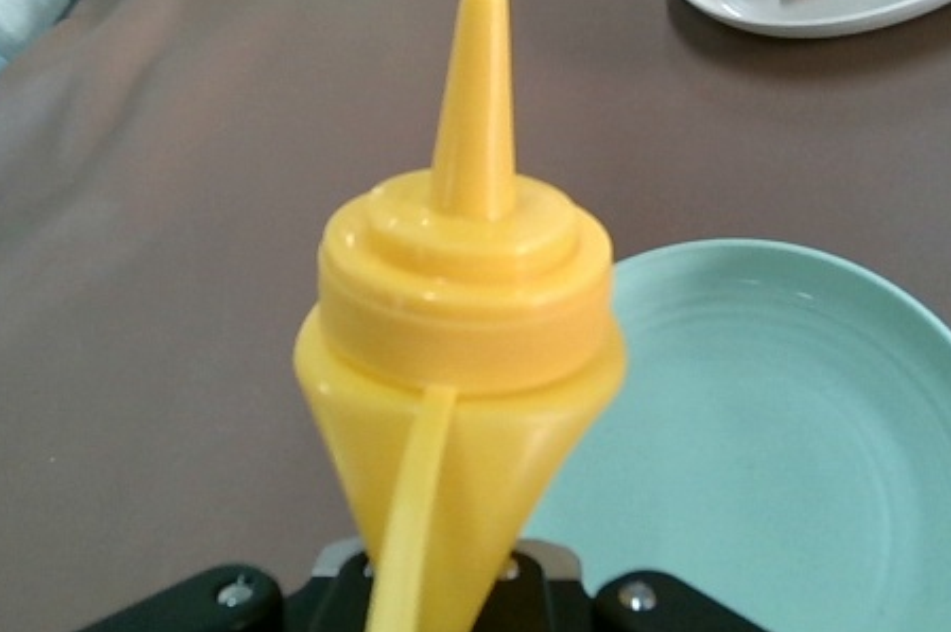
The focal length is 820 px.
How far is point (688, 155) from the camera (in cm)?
38.5
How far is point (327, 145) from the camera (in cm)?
52.7
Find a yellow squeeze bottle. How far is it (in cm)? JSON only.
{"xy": [461, 346], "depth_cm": 9.8}
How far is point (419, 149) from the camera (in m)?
0.483
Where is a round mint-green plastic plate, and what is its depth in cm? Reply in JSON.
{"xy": [805, 452], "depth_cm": 27.8}
